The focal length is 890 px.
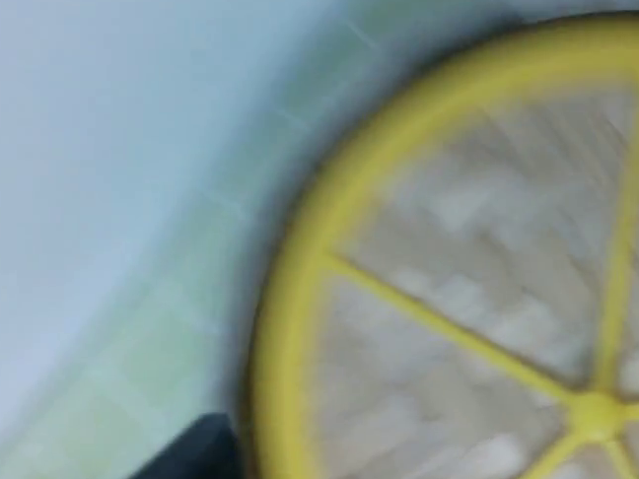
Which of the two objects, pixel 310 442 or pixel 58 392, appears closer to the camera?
pixel 310 442

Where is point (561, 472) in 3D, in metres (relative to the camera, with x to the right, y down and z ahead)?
(0.075, 0.073, 0.269)

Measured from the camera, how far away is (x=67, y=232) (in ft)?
1.119

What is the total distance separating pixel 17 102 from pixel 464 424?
0.170 m

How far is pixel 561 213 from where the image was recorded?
0.279 metres

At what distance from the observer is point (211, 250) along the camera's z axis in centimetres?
38.6

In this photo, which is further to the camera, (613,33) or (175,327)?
(175,327)

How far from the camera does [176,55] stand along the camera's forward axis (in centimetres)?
31.6

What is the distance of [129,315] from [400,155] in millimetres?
158

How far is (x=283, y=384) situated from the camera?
29.6 centimetres

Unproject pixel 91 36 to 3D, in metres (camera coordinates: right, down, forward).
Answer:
(-0.068, -0.061, 0.281)

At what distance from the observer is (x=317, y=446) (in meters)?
0.296

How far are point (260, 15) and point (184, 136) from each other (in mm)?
55

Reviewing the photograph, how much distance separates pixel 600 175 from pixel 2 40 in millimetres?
177

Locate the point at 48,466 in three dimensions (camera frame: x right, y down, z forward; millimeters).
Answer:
(-116, 98, 402)

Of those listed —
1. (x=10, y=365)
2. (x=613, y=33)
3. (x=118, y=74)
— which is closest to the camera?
(x=613, y=33)

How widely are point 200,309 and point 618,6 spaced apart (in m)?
0.213

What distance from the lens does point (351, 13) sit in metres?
0.362

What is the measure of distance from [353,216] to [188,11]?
8.9 centimetres

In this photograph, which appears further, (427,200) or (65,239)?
(65,239)

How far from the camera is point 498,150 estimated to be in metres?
0.278

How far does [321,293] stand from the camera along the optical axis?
0.961 feet

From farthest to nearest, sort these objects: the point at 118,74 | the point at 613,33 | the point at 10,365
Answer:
the point at 10,365
the point at 118,74
the point at 613,33
